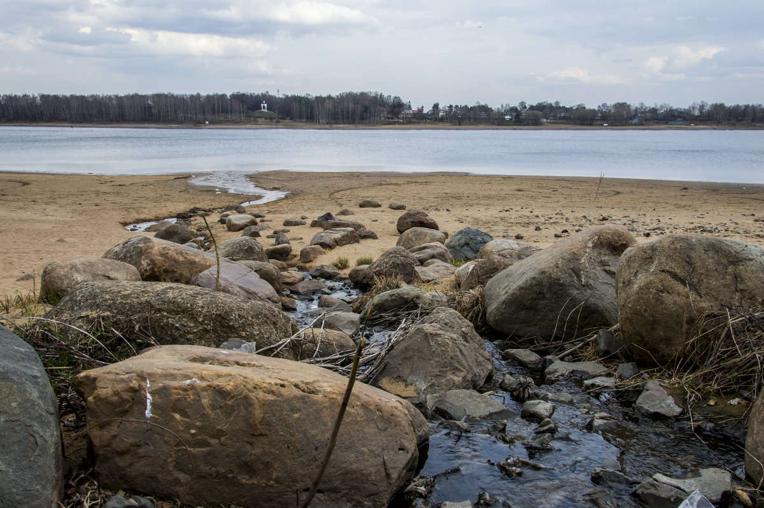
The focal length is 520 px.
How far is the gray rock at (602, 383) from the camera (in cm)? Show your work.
Edge pixels: (582, 383), (618, 382)
Actual size: about 35.1 cm
Size in the image = sqrt((618 - 582)^2 + (383 - 382)^2) = 36 px
Depth = focal length * actual size / size in the image = 520 * 35.1 / 36 = 507.0 cm
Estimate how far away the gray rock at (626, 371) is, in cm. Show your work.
Edge pixels: (616, 370), (639, 370)
Actual size: about 22.2 cm
Size in the image = 639 - 616 = 23 px
Depth = focal length * actual size / size in the image = 520 * 22.2 / 23 = 501.9 cm
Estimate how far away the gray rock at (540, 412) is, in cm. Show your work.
Edge pixels: (520, 411), (554, 411)
Actual size: about 29.5 cm
Size in the image = 554 - 520 = 34 px
Depth = focal length * actual size / size in the image = 520 * 29.5 / 34 = 451.2 cm
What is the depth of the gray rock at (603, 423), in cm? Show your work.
Edge pixels: (586, 425), (616, 420)
Actual size: about 25.5 cm
Size in the image = sqrt((616 - 586)^2 + (425 - 420)^2) = 30 px
Depth = focal length * actual size / size in the image = 520 * 25.5 / 30 = 442.0 cm
